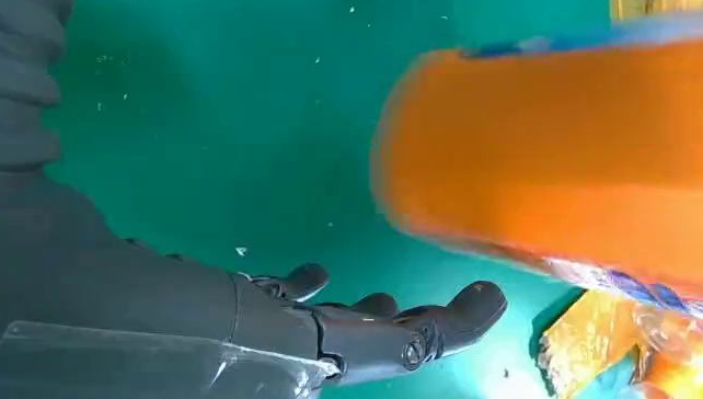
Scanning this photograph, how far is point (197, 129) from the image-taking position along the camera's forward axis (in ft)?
0.636

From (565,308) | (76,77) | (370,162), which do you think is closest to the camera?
(76,77)

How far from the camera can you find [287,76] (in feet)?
0.655

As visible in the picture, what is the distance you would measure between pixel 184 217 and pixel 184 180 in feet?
0.056

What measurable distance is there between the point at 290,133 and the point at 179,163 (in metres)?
0.048

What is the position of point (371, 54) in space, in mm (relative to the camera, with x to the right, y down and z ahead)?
(9, -66, 212)

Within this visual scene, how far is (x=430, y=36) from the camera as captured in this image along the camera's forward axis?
0.221 meters

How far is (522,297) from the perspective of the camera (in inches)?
13.63

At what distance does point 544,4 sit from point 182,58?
0.607 ft

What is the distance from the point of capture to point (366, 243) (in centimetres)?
25.9

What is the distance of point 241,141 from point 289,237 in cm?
5.6

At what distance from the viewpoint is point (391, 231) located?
0.263m

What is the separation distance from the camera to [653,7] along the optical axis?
27.5cm

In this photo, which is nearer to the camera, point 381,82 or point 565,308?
point 381,82

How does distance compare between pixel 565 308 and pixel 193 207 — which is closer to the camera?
pixel 193 207

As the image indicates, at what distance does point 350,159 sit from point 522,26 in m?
0.117

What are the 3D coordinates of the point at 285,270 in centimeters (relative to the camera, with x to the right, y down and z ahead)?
(-3.3, 3.5, 24.3)

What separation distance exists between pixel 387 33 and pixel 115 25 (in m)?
0.108

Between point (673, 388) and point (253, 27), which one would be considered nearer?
point (253, 27)

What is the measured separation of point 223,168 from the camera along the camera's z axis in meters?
0.205

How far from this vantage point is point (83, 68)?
0.168 meters

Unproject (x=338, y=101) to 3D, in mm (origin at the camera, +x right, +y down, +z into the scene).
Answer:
(-5, -45, 215)

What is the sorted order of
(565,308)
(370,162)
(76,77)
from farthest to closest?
(565,308) → (370,162) → (76,77)
